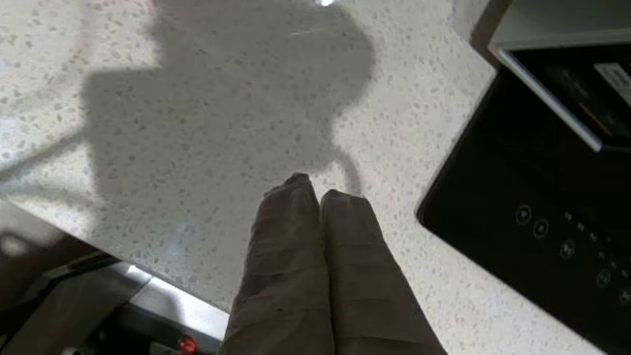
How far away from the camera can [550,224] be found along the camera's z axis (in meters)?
0.43

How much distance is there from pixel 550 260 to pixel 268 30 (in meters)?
0.24

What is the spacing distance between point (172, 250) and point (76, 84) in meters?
0.09

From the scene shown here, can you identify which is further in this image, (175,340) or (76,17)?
(175,340)

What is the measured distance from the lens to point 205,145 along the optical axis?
32.3 cm

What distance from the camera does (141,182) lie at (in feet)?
1.02

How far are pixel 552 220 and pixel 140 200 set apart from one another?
26.8 centimetres

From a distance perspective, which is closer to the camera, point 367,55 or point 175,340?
point 367,55

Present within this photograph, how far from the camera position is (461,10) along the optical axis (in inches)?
14.87

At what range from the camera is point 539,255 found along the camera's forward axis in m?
0.43

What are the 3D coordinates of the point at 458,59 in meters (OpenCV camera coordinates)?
(0.081, -0.067, 0.382)

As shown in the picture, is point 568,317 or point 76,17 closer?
point 76,17

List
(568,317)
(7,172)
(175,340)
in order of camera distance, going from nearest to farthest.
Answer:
(7,172) < (568,317) < (175,340)

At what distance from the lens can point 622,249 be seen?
461mm

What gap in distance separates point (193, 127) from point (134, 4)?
0.209 ft

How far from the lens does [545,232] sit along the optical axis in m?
0.43

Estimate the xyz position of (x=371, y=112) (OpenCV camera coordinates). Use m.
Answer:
(0.030, -0.036, 0.361)

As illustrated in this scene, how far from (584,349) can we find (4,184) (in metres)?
0.40

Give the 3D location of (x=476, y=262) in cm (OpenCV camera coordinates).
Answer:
(10.0, 5.4, 40.5)

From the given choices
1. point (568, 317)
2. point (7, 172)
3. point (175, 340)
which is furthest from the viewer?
point (175, 340)

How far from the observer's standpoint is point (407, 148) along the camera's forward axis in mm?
375

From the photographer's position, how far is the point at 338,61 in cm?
34.8

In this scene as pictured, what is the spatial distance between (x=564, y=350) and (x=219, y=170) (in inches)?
11.38
